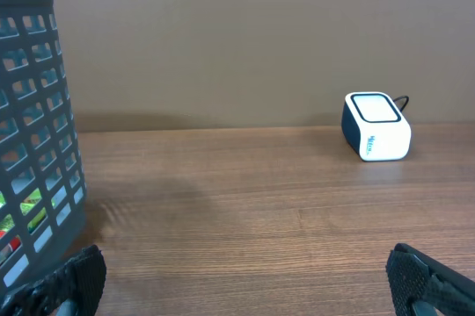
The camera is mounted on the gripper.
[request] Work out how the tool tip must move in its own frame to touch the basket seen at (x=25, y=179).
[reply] left: 19.5 cm, down: 5.3 cm and forward: 14.3 cm
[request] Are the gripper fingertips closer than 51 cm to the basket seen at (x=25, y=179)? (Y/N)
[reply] Y
